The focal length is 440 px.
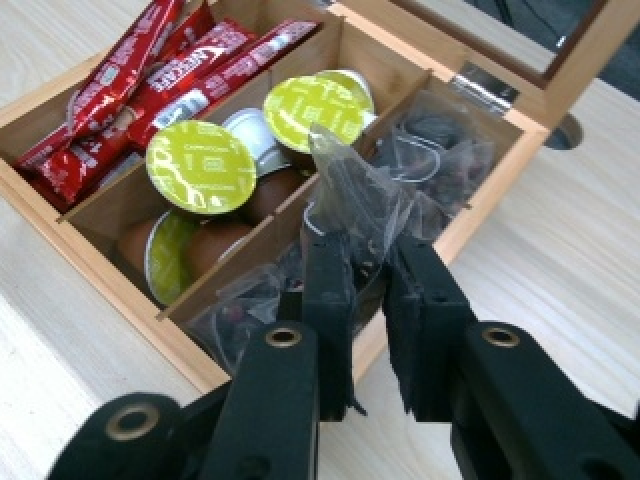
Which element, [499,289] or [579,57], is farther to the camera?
[499,289]

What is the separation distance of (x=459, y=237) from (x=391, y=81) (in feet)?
0.440

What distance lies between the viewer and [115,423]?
0.057 metres

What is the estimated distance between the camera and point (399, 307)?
88 millimetres

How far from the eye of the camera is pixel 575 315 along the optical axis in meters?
0.278

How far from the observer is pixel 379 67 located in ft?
0.957

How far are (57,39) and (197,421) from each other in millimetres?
403

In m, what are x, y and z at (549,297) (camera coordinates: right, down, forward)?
(0.151, 0.037, 0.282)

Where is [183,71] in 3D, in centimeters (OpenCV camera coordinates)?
(-8.1, -10.1, 25.9)

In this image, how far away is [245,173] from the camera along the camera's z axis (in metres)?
0.225

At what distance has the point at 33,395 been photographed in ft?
0.773

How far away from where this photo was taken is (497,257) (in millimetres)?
293

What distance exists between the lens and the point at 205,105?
0.814 feet

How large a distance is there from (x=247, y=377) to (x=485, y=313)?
0.242m

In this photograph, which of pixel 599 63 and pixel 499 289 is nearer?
pixel 599 63

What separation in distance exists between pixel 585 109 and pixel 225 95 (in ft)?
0.998

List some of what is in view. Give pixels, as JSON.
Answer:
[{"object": "clear tea-bag packet", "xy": [359, 195]}]

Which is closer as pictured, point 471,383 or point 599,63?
point 471,383
